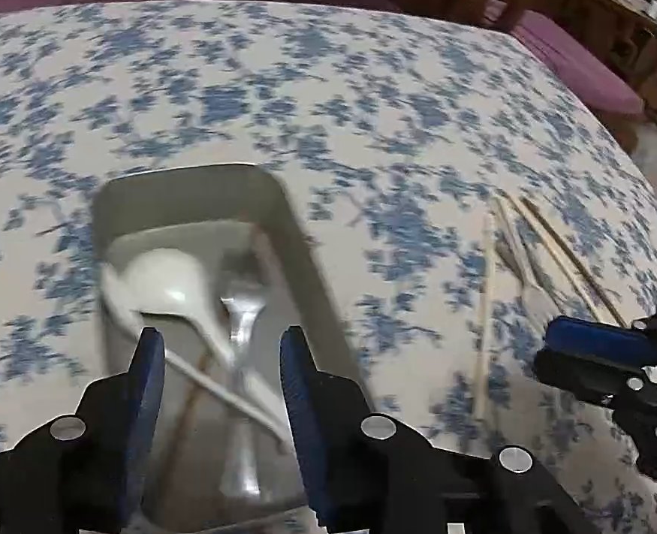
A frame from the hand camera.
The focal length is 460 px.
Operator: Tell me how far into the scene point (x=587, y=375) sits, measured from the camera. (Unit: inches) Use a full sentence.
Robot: The depth of point (x=587, y=375) is 6.8 in.
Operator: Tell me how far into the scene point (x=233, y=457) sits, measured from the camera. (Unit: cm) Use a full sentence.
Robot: The camera sees point (x=233, y=457) at a depth of 23.2 cm.
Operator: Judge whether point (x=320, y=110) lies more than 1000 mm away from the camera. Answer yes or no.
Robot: No.
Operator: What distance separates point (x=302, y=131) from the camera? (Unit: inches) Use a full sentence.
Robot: The depth of point (x=302, y=131) is 16.3 in.
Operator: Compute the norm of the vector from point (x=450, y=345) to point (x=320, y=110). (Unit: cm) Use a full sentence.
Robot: A string stretched from point (x=450, y=345) to point (x=320, y=110) would measure 26.2 cm.
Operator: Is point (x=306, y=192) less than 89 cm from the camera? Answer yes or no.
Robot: Yes.
